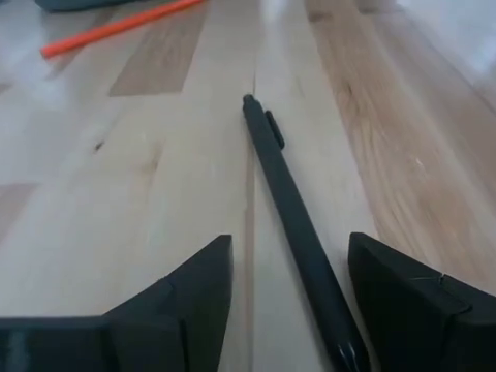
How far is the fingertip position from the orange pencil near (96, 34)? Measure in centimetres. 25.5
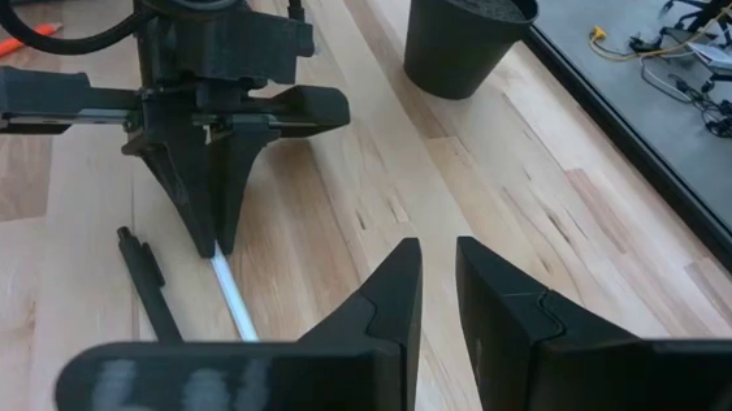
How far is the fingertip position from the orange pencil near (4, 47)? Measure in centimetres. 37.6
